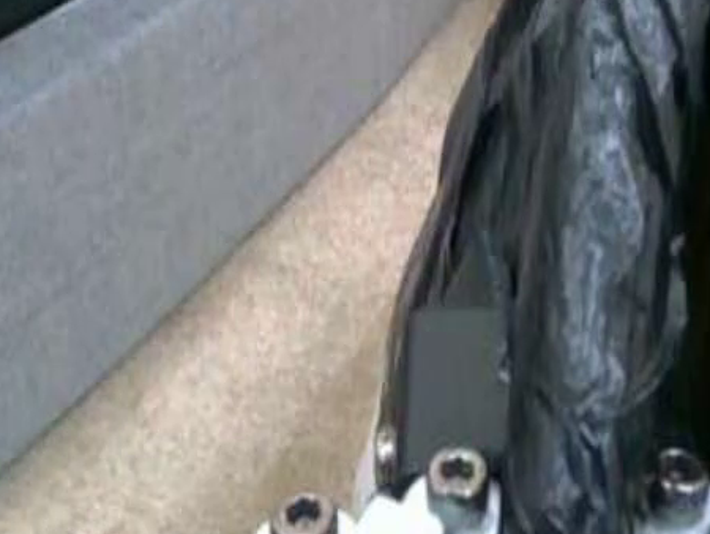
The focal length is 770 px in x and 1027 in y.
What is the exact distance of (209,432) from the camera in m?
0.52

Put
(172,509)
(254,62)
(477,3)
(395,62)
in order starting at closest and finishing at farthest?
(172,509) → (254,62) → (395,62) → (477,3)

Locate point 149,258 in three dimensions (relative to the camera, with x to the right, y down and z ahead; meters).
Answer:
(-0.137, -0.004, 0.540)

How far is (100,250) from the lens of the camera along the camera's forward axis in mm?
503

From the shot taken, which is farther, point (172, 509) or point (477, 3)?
point (477, 3)

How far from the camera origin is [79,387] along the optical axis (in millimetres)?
525

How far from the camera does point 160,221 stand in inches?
21.19

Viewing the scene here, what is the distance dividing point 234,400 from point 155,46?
7.15 inches

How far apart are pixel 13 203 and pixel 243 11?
0.609 feet

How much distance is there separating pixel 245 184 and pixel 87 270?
14.1 centimetres

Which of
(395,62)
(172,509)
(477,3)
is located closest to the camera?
(172,509)

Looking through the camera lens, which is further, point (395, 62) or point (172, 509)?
point (395, 62)

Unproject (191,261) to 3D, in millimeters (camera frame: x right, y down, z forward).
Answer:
(-117, -3, 578)

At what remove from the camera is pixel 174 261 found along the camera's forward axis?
56.4 cm

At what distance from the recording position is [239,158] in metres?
0.59

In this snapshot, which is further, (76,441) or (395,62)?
(395,62)

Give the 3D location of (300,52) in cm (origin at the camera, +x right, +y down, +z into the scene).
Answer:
(-4.1, -12.5, 61.6)

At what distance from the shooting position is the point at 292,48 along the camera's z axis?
606mm

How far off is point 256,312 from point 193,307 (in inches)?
1.83

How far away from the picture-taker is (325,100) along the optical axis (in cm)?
66.3

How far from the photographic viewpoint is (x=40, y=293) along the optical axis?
0.47 metres

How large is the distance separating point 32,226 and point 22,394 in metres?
0.08

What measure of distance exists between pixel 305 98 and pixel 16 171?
10.04 inches
